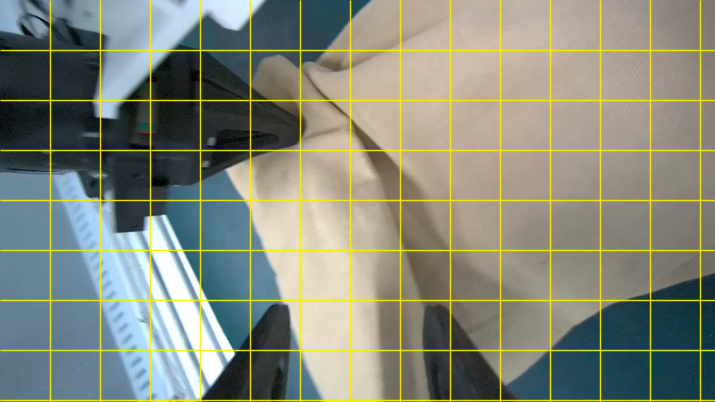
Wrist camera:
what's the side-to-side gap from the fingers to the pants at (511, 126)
Right: 0.091 m
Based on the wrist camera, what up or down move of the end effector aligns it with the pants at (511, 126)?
Up: 0.031 m
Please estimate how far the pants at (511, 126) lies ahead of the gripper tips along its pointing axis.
0.088 m
